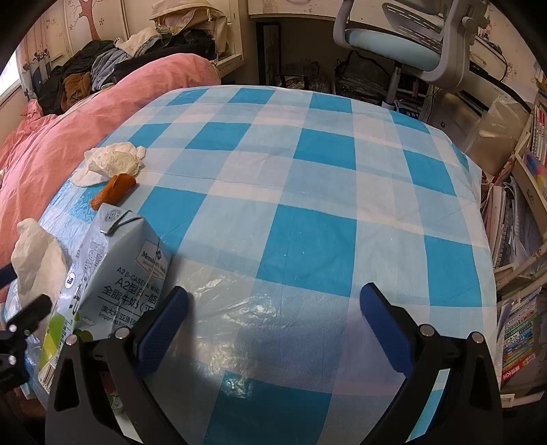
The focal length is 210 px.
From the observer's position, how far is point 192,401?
7.7cm

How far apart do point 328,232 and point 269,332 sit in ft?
0.233

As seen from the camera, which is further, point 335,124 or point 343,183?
point 335,124

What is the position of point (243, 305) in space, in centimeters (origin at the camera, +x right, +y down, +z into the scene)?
(-1.6, 4.1, 10.8)

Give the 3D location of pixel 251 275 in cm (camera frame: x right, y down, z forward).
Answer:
(-1.3, 2.6, 11.8)

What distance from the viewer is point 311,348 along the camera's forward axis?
9.4 centimetres

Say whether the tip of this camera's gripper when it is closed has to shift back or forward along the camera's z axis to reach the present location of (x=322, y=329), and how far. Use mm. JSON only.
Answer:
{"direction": "back", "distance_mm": 30}

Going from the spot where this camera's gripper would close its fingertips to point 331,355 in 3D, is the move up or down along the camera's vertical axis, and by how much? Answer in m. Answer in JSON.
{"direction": "down", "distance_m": 0.028}

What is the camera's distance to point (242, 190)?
154mm

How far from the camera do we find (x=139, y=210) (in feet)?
0.485

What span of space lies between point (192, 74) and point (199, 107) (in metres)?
0.247

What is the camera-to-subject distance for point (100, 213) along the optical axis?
0.089 metres

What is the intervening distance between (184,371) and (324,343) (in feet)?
0.251

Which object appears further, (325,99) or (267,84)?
(267,84)

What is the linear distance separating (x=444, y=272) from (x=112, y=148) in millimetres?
348

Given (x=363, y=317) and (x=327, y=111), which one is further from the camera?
(x=327, y=111)

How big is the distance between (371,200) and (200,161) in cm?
14.9

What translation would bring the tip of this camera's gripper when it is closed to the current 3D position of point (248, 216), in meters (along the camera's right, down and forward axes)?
(-0.018, -0.046, 0.012)

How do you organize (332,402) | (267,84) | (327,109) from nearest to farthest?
(332,402)
(327,109)
(267,84)

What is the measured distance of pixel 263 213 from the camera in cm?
14.2

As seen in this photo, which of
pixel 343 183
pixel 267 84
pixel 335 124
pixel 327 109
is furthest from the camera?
pixel 267 84

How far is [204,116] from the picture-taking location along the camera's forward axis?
228 millimetres

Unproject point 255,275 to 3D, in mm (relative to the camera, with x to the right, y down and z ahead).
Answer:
(-10, 26, 118)

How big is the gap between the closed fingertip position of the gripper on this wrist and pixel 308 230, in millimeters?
42

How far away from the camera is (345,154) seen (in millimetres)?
176

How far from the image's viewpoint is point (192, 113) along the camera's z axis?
23.6 centimetres

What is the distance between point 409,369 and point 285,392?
6.1 centimetres
